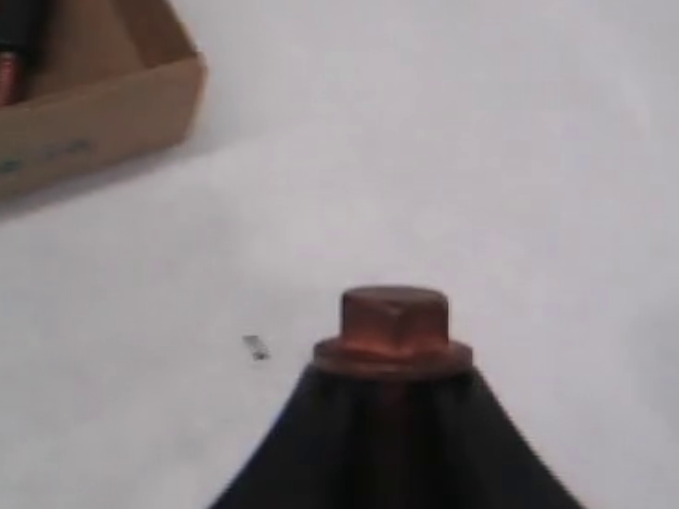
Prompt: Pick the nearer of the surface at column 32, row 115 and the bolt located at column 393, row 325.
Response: The bolt located at column 393, row 325.

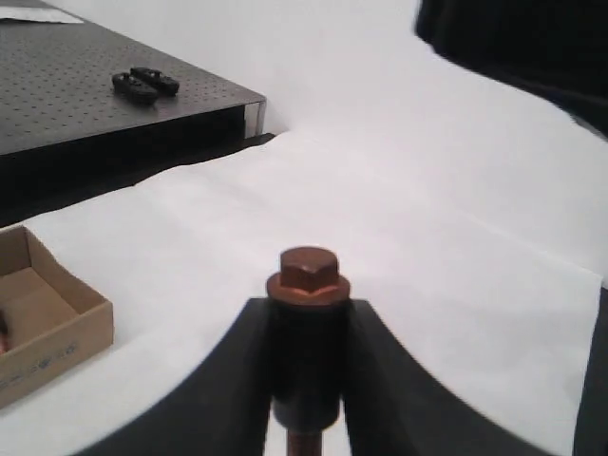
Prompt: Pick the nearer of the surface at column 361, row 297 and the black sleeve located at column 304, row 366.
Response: The black sleeve located at column 304, row 366.

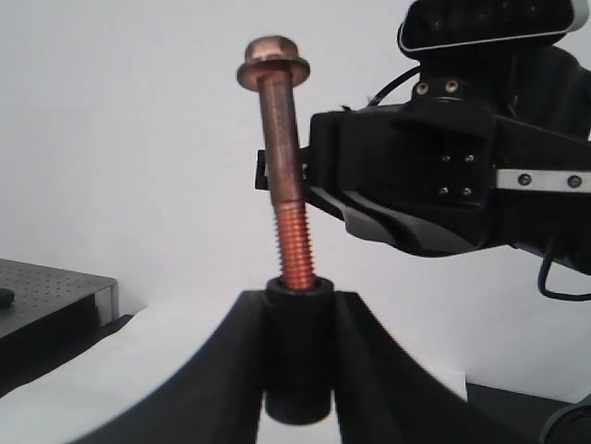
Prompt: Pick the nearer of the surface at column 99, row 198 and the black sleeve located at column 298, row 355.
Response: The black sleeve located at column 298, row 355.

